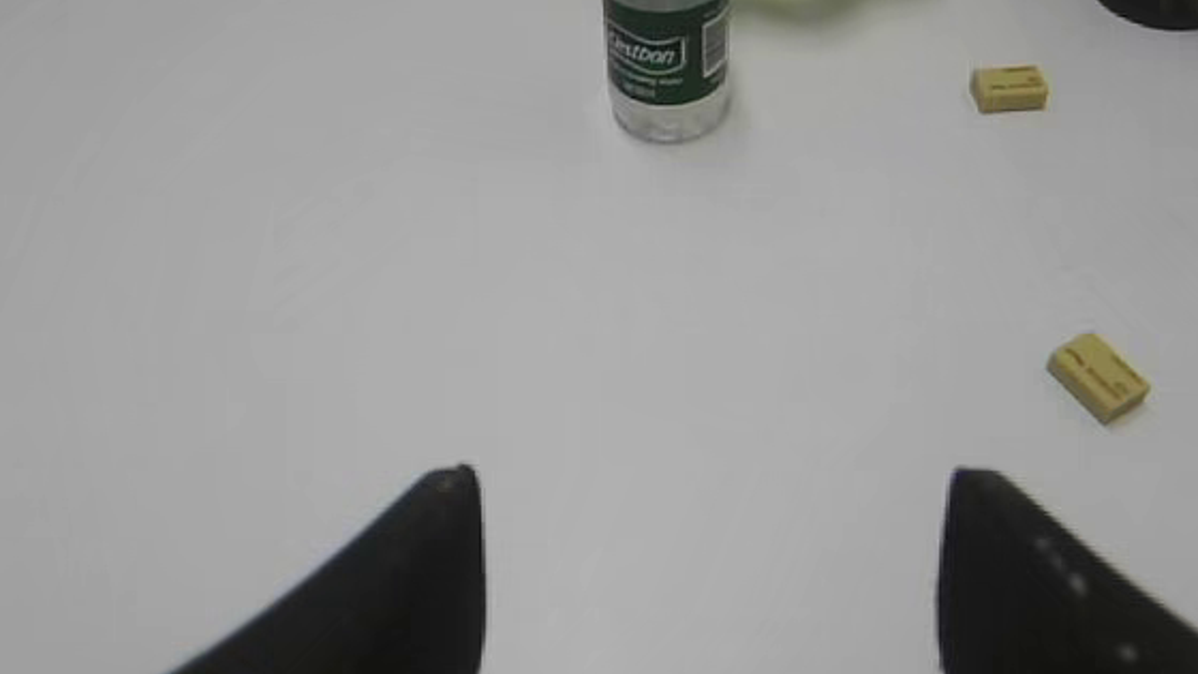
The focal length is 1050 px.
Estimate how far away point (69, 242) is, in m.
0.471
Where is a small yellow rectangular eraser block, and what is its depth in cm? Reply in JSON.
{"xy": [1085, 364], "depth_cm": 40.9}
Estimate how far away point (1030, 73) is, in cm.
52.7
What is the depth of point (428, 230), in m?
0.475
